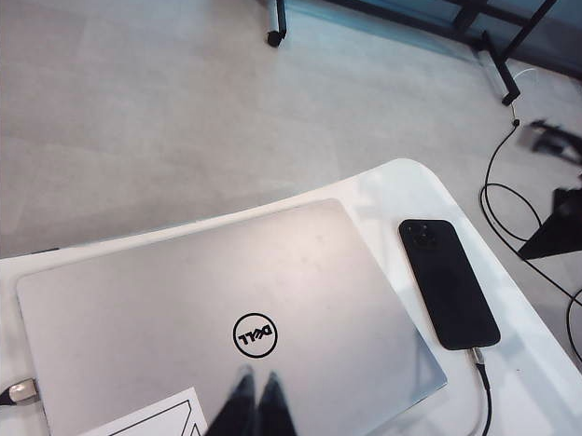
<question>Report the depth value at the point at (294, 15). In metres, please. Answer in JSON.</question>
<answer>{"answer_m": 2.07}</answer>
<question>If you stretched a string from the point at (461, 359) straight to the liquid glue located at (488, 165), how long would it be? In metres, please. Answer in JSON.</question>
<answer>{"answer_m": null}</answer>
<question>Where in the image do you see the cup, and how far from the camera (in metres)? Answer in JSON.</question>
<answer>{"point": null, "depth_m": null}</answer>
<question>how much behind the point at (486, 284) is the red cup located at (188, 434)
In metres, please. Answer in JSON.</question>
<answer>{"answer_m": null}</answer>
